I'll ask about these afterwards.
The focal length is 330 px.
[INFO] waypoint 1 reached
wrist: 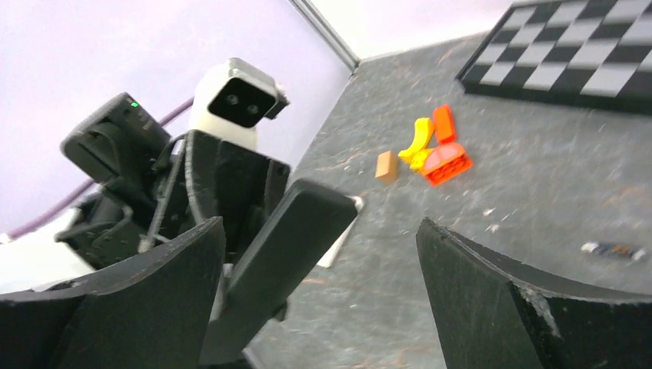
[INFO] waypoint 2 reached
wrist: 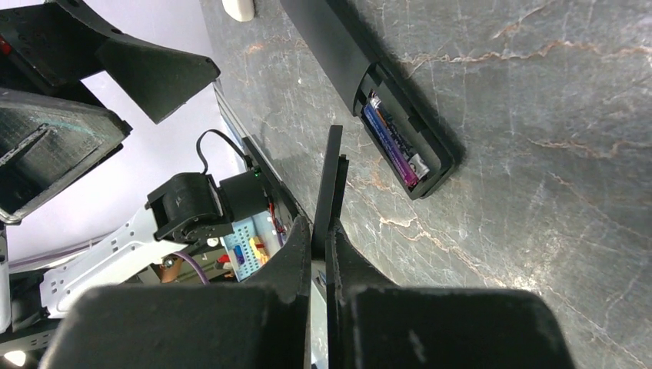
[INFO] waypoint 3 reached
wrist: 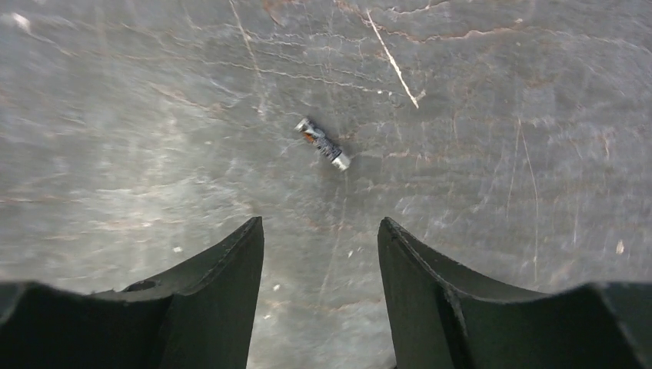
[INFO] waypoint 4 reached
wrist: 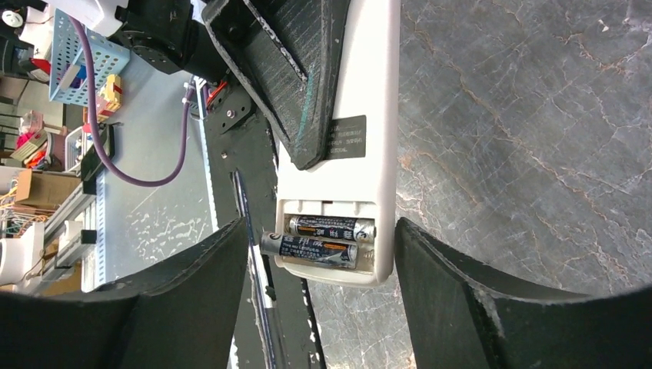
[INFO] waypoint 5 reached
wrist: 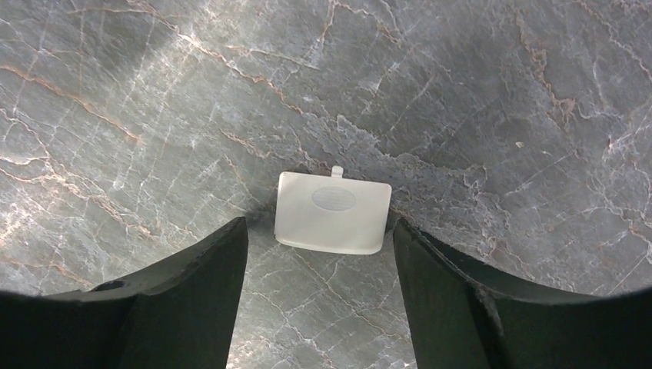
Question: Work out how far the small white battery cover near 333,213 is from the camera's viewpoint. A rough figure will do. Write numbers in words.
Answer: fifteen centimetres

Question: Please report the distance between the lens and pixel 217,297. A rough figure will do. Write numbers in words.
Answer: ten centimetres

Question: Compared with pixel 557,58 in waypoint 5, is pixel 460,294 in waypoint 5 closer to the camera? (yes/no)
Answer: yes

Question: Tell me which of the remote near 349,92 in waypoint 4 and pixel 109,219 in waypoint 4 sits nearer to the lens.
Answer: the remote near 349,92 in waypoint 4

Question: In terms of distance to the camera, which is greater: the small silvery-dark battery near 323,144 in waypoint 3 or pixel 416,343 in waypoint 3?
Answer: the small silvery-dark battery near 323,144 in waypoint 3

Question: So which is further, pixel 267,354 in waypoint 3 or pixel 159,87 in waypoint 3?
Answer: pixel 267,354 in waypoint 3

